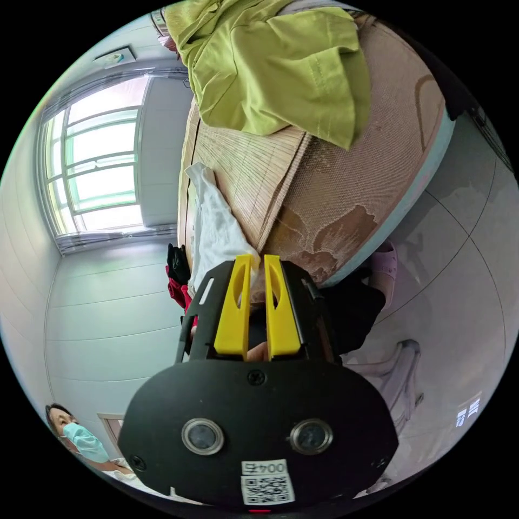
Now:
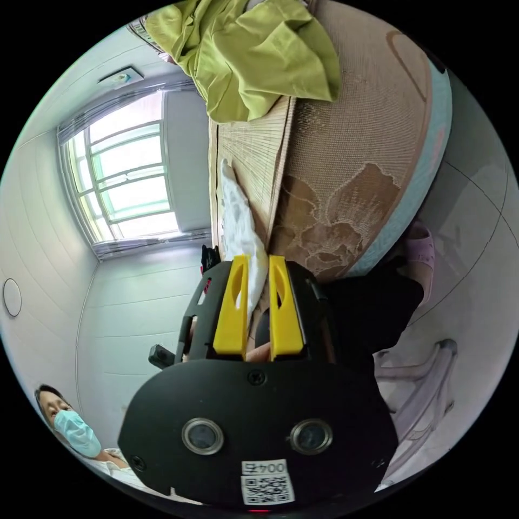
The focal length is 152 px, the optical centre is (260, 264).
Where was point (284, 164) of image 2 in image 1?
[283, 197]
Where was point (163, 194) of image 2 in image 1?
[130, 185]
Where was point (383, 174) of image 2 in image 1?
[367, 214]
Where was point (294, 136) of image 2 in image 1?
[298, 171]
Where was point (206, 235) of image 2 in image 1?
[171, 231]
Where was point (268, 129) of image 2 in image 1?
[270, 152]
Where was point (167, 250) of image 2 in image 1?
[130, 246]
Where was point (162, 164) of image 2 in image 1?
[134, 152]
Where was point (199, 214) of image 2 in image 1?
[165, 209]
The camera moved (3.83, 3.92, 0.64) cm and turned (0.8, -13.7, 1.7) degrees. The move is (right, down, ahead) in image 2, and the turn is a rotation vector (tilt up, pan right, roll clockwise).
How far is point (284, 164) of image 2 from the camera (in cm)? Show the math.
Same point in image 1: (283, 197)
Lens distortion: too large to triangulate
Depth ≈ 15.6 cm
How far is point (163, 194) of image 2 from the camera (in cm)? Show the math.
Same point in image 1: (130, 185)
Lens distortion: too large to triangulate
Depth ≈ 248.9 cm
